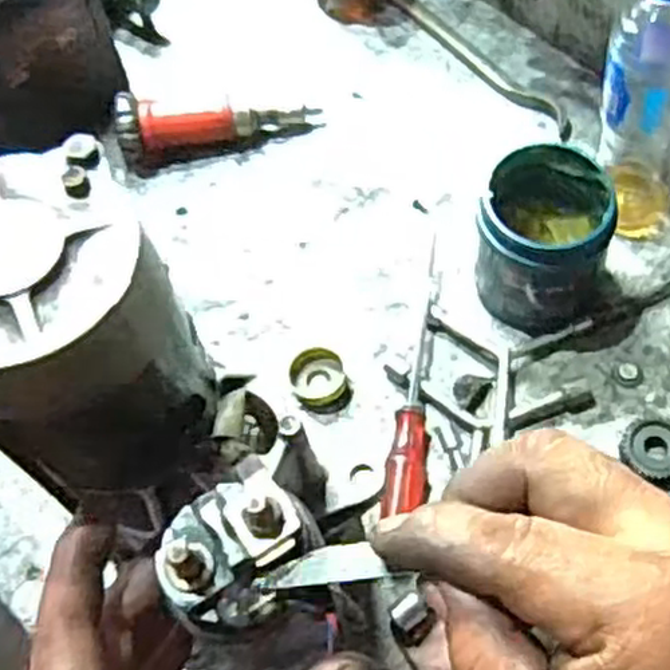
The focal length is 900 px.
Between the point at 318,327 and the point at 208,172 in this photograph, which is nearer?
the point at 318,327

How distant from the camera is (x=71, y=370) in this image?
36.3 centimetres

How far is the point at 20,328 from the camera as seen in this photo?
11.51 inches

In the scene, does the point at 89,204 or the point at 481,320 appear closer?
the point at 89,204

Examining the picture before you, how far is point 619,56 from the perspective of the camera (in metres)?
0.541

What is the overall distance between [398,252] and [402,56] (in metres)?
0.201

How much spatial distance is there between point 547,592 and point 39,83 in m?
0.573

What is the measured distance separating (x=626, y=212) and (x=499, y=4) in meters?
0.230

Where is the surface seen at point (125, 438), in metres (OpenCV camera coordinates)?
(-0.082, 0.041, 0.384)

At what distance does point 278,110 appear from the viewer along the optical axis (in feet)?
2.371

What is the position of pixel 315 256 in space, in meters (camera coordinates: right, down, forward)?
(-0.012, -0.059, 0.682)

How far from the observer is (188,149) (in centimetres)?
72.9

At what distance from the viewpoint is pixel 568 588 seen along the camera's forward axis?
228 millimetres

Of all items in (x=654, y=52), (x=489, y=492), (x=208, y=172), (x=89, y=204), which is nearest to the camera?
(x=489, y=492)

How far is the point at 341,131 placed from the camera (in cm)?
73.0

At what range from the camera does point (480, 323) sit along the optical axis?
0.629 metres

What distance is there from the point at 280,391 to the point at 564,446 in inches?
15.01

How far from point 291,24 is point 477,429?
416 millimetres

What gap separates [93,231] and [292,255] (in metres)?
0.385

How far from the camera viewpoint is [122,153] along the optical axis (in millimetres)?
708

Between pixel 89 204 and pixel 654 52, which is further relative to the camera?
pixel 654 52

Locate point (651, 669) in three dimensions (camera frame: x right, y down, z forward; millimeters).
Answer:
(78, 82, 215)

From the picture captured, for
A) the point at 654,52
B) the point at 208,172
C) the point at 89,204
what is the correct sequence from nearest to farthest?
the point at 89,204, the point at 654,52, the point at 208,172
